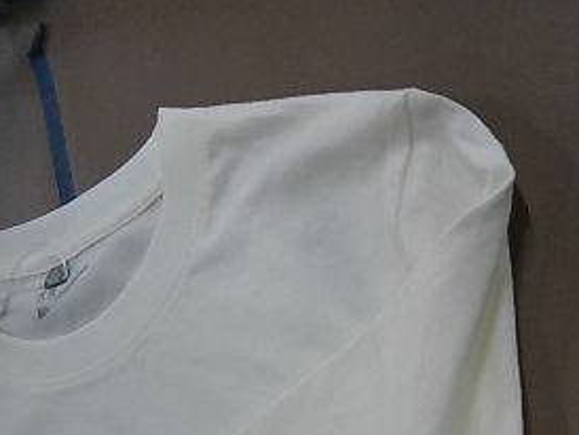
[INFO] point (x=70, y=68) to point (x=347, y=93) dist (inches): 6.6
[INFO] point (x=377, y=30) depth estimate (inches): 16.3
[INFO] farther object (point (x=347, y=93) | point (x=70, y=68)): point (x=70, y=68)
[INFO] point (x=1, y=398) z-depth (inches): 20.0
